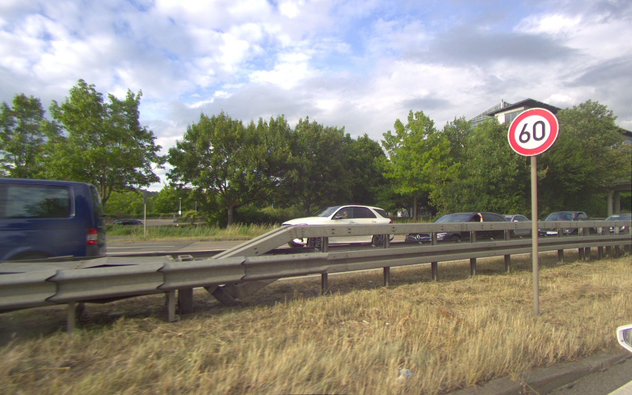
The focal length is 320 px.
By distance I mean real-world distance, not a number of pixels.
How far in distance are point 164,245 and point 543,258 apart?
14.4 metres

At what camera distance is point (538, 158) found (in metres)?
35.4

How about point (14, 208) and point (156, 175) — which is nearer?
point (14, 208)

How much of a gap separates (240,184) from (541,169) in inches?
1268

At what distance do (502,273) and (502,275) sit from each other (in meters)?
0.75

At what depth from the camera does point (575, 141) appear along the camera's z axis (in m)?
39.0

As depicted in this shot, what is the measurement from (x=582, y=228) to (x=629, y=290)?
19.2ft

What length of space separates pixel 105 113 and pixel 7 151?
605 inches

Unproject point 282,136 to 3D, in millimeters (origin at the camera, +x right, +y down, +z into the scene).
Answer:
(-3025, -5163, 27437)

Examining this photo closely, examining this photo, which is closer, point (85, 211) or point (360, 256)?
point (360, 256)

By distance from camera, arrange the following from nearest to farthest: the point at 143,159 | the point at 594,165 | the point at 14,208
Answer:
the point at 14,208, the point at 143,159, the point at 594,165

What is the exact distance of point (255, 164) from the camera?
23572mm

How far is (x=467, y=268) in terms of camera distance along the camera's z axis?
311 inches

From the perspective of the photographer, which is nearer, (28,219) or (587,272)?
(28,219)

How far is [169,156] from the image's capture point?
1114 inches

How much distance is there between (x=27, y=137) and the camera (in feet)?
103

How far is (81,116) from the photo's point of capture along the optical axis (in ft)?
71.0

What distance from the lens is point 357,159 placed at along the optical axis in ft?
137

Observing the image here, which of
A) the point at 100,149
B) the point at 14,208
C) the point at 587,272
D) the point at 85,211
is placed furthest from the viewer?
the point at 100,149

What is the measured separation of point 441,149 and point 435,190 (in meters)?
4.59

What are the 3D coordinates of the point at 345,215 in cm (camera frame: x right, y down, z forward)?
(106, 59, 1267)

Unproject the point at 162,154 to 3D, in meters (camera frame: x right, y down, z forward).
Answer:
(-13.05, -3.67, 27.10)

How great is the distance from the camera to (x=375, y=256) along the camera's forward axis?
560 centimetres
